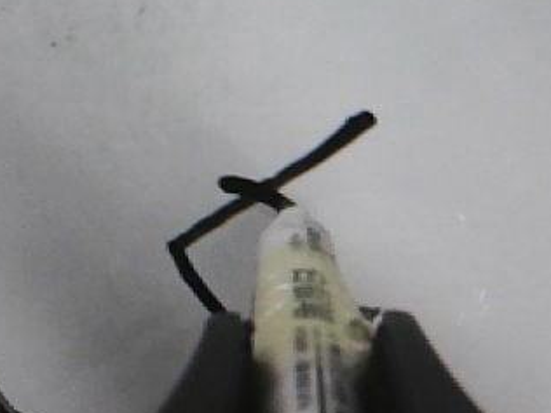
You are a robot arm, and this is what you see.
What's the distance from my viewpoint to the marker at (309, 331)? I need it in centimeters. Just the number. 10.3
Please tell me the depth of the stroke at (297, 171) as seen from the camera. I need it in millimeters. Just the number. 198
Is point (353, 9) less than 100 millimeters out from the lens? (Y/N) N
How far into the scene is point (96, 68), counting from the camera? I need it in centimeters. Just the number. 21.4
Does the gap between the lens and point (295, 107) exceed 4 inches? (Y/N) Y
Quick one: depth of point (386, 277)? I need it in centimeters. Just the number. 19.6
